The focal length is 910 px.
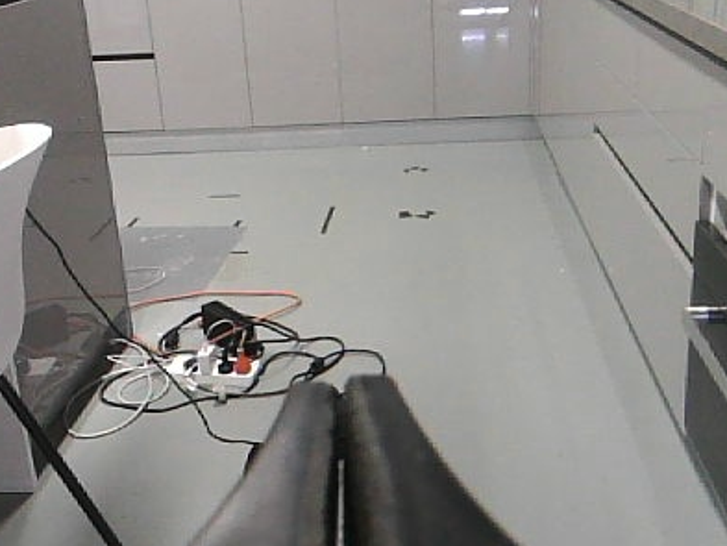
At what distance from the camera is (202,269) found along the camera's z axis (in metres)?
2.411

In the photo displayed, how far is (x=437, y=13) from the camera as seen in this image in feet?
10.407

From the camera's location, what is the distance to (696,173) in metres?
1.324

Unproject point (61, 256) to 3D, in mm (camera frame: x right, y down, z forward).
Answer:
(-651, -36, 1966)

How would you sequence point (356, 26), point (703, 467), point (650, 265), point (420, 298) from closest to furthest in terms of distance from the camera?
point (703, 467) < point (650, 265) < point (420, 298) < point (356, 26)

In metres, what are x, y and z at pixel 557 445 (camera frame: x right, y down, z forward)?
(0.322, 0.285, 1.563)

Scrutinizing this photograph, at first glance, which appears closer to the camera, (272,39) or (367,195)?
(367,195)

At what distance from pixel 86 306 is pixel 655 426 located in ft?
4.108

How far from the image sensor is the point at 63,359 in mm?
1993

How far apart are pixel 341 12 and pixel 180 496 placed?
198.1 cm

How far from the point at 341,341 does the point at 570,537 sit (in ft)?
2.360

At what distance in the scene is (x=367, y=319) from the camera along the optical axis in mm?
2043

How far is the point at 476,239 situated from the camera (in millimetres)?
2404

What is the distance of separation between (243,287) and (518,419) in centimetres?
87.7

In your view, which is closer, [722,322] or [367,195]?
[722,322]

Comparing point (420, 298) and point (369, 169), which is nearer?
point (420, 298)

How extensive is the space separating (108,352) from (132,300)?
1.208 feet

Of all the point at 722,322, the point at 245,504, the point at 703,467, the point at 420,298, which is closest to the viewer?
the point at 245,504

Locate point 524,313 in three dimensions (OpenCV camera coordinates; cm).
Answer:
(34.7, 8.7, 200.3)

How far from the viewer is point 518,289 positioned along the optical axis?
211.3 centimetres

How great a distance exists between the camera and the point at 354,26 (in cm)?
320.6

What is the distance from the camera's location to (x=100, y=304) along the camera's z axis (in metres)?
2.177

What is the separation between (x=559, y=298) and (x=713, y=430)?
28.24 inches
